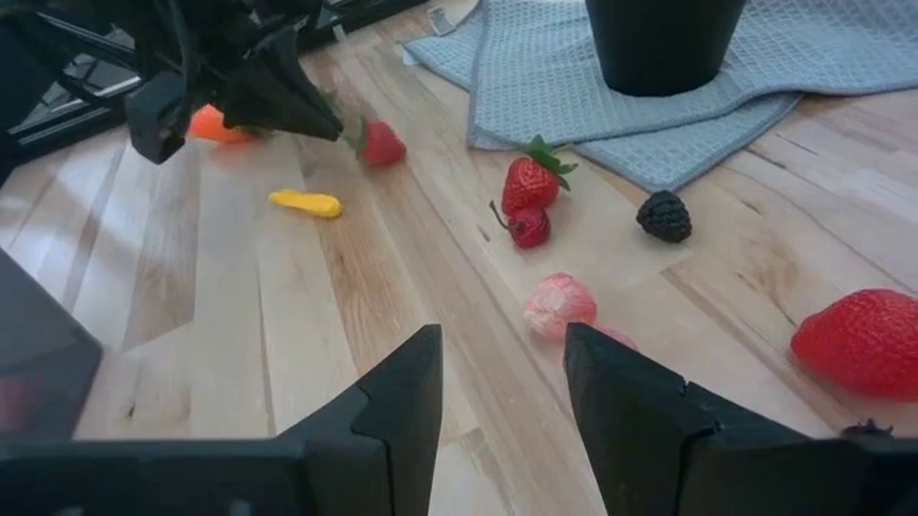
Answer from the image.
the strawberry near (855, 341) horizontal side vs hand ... Right
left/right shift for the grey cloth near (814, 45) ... Right 231 millimeters
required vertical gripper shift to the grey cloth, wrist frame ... Up 83 millimeters
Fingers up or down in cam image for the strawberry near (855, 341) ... Down
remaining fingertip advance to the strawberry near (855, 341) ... 45 millimeters
